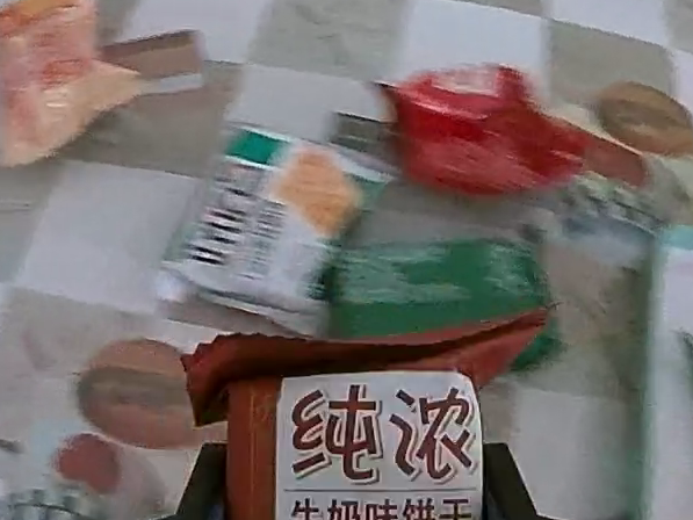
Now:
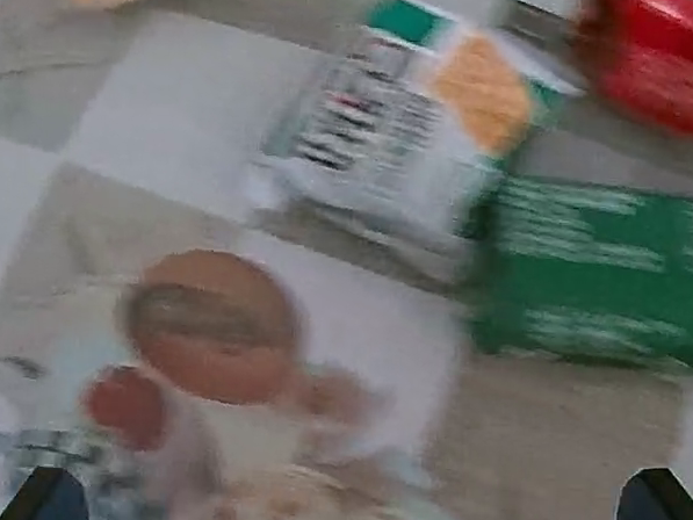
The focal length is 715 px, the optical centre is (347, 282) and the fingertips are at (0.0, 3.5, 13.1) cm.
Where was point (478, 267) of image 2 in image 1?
[329, 318]
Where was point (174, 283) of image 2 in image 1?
[110, 367]
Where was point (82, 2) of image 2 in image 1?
[11, 160]
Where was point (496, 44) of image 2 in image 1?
[324, 154]
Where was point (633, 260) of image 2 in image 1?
[443, 294]
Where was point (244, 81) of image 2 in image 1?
[142, 208]
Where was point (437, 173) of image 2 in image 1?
[289, 256]
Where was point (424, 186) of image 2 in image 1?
[281, 267]
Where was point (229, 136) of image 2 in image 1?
[137, 251]
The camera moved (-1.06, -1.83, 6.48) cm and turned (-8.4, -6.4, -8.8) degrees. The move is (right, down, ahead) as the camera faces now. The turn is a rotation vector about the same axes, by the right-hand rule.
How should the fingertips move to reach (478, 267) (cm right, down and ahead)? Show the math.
In image 1: (329, 318)
Lens distortion: small
Without the rotation = (329, 318) rotated by (8.4, 6.4, 8.8) degrees = (412, 216)
Disparity in x = 412 - 478 = -66 px
Pixels from centre = 412 - 347 = 65 px
Depth = (focal length * move right - pixels from centre * move ahead) / disparity = (715 * (-1.06) - 65 * 6.48) / (-66) = (-757.9 - 421.2) / (-66) = -1179.1 / (-66) = 17.9 cm
Right of the camera = (x - centre x) * depth / focal length = (478 - 347) * 17.9 / 715 = 3.3 cm
Down from the camera = (y - centre y) * depth / focal length = (267 - 282) * 17.9 / 715 = -0.4 cm
Offset = (right, down, depth) - fingertips = (3.3, -0.4, 17.9) - (0.0, 3.5, 13.1) = (3.3, -3.9, 4.8) cm
Would the fingertips close on that exact spot? no
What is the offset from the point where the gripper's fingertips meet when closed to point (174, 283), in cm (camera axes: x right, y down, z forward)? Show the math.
In image 1: (110, 367)
Lens distortion: small
Without the rotation = (110, 367) rotated by (8.4, 6.4, 8.8) degrees = (194, 231)
Disparity in y = 231 - 283 = -52 px
Pixels from centre = 231 - 282 = -51 px
Depth = (focal length * move down - pixels from centre * move ahead) / disparity = (715 * (-1.83) - (-51) * 6.48) / (-52) = (-1308.45 - (-330.48)) / (-52) = -977.97 / (-52) = 18.8 cm
Right of the camera ~ -4.7 cm
Down from the camera ~ 0.0 cm
Offset = (right, down, depth) - fingertips = (-4.7, 0.0, 18.8) - (0.0, 3.5, 13.1) = (-4.7, -3.5, 5.7) cm
Would the fingertips close on that exact spot? no
